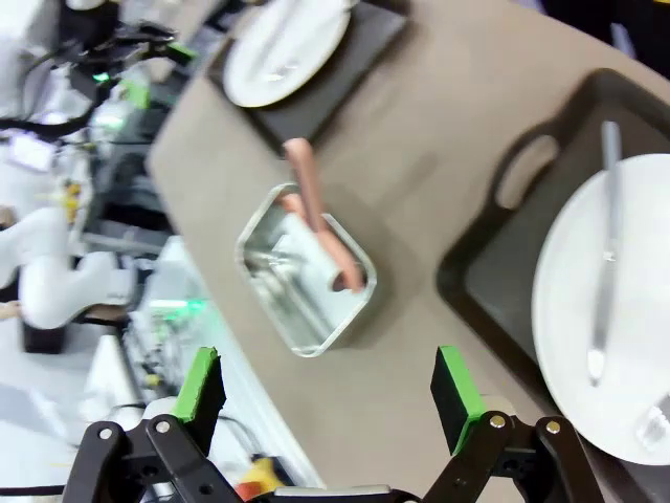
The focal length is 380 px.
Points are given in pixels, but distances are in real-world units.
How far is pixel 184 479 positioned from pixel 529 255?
1.070 ft

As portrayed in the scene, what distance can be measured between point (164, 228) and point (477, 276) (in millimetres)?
2410

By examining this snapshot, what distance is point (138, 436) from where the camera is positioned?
3.56 inches

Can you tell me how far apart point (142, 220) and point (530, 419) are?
8.082 feet

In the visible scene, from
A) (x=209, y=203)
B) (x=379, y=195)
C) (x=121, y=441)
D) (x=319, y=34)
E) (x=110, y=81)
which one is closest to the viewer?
(x=121, y=441)

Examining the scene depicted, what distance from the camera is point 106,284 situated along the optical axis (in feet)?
2.255

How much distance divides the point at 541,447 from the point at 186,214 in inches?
26.68

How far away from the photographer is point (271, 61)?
58.0 cm

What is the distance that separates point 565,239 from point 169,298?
2.573 ft

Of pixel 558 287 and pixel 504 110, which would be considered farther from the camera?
pixel 504 110

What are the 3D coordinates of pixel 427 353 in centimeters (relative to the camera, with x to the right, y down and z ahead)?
(8.9, 9.5, 36.2)

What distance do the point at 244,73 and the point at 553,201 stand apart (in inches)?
21.35

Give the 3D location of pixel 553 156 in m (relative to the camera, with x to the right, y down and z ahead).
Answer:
(0.207, -0.097, 0.316)

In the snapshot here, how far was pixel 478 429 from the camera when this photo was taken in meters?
0.091

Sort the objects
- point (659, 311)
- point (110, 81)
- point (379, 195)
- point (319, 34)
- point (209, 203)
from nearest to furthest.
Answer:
1. point (659, 311)
2. point (110, 81)
3. point (379, 195)
4. point (319, 34)
5. point (209, 203)

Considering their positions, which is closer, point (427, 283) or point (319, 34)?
point (427, 283)

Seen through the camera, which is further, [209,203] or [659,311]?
[209,203]

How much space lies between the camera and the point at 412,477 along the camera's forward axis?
34.3cm

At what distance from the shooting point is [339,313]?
43.1cm

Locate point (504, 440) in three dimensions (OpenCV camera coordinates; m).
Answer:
(0.044, 0.048, 0.086)

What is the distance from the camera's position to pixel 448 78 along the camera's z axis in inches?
15.64

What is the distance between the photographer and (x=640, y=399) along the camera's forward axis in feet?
0.734

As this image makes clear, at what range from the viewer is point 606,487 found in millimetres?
229
